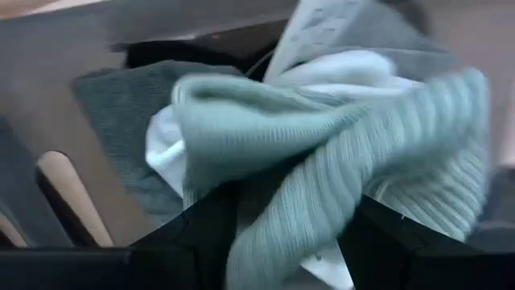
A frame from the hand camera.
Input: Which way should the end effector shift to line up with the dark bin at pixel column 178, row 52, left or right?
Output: left
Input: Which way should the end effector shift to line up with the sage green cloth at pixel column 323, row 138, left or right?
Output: right
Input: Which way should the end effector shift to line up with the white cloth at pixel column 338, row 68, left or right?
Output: right
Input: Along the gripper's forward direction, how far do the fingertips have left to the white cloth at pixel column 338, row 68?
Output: about 32 mm
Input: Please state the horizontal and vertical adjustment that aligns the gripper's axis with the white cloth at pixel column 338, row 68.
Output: right: 27 mm; up: 48 mm
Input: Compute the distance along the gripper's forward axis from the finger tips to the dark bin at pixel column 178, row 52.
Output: about 61 mm
